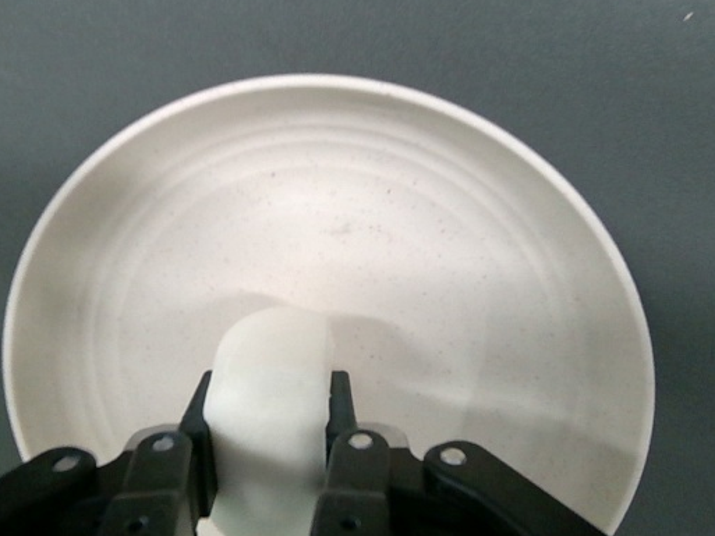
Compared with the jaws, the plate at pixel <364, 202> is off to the right.
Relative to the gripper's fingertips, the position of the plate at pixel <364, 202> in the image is higher.
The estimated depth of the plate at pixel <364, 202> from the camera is 6.8 inches.
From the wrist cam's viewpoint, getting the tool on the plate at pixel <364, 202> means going up.
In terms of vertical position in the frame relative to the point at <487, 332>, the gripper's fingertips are further down.
